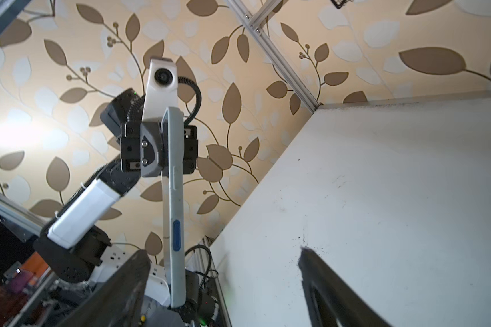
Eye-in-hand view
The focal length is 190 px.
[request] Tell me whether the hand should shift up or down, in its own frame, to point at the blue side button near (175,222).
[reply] Down.
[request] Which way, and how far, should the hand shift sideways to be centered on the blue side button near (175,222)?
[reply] 3.5cm left.
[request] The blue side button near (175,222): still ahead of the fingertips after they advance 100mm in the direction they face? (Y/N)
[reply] N.
